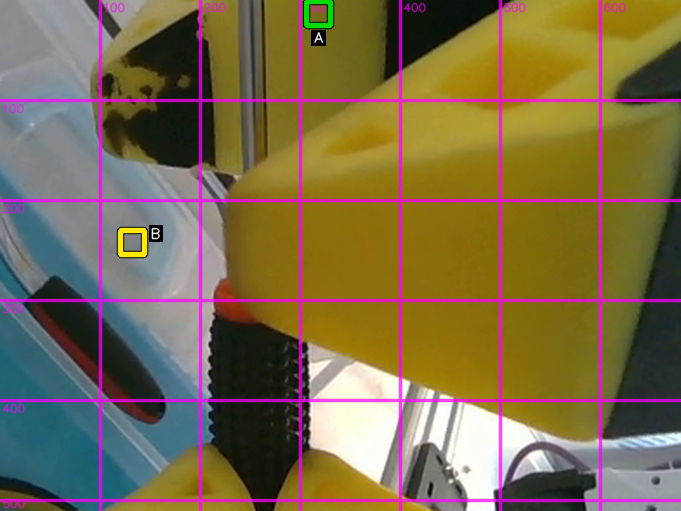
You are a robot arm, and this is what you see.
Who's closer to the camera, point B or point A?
Point A is closer to the camera.
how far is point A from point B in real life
Close to 0.303 metres.
